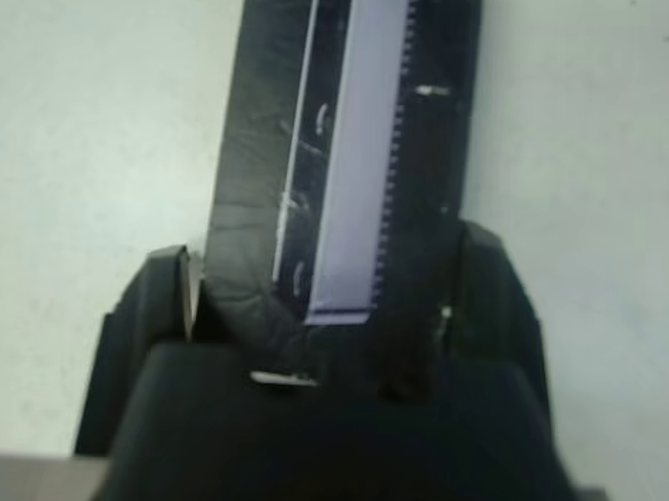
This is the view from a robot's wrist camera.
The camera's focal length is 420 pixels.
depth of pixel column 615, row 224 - 4.6 inches
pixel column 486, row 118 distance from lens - 4.8 inches
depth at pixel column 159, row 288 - 3.4 inches
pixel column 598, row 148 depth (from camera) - 4.7 inches
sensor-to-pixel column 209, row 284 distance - 3.7 inches
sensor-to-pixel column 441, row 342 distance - 3.6 inches
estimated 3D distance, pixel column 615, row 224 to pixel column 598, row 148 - 0.8 inches
